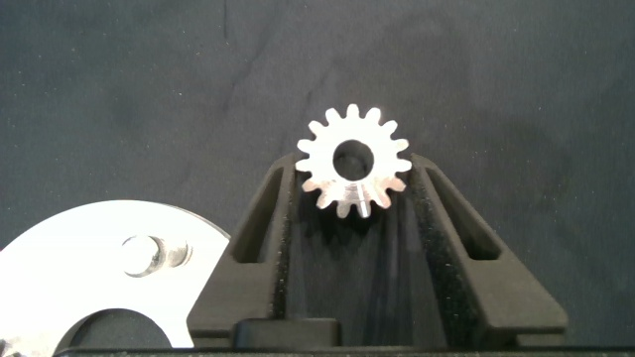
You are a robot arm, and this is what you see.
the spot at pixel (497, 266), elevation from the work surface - 6.2 centimetres
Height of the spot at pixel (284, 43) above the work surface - 0.0 centimetres
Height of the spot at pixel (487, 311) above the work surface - 7.1 centimetres
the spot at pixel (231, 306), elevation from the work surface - 7.0 centimetres
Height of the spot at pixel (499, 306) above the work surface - 7.0 centimetres
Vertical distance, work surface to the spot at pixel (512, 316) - 7.2 centimetres
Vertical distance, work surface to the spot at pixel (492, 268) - 6.3 centimetres
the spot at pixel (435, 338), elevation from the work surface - 0.0 centimetres
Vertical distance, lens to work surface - 13.9 centimetres
